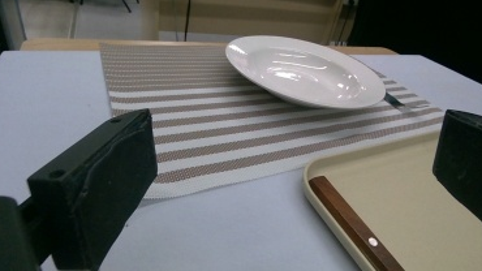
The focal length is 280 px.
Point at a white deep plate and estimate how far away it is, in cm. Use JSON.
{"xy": [304, 71], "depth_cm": 42.7}
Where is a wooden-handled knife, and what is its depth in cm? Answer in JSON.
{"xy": [356, 228], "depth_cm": 18.8}
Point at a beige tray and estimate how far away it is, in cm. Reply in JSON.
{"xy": [404, 198], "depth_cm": 24.0}
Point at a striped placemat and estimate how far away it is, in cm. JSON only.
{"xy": [203, 108], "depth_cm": 29.8}
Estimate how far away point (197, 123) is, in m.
0.273
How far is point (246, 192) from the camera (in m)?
0.214
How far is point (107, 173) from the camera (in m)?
0.066
